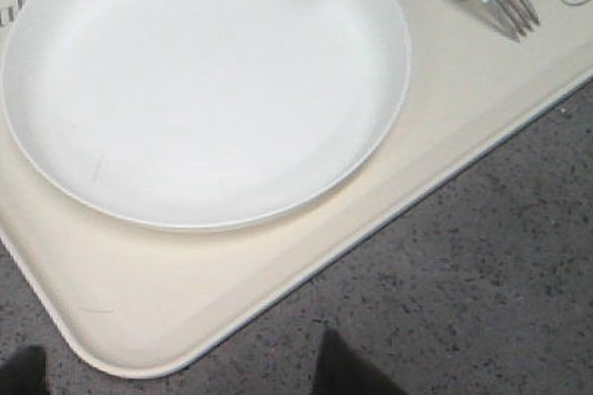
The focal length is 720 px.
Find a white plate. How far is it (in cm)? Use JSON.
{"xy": [207, 66], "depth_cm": 34.1}
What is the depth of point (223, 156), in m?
0.316
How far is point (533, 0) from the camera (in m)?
0.344
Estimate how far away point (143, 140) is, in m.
0.324
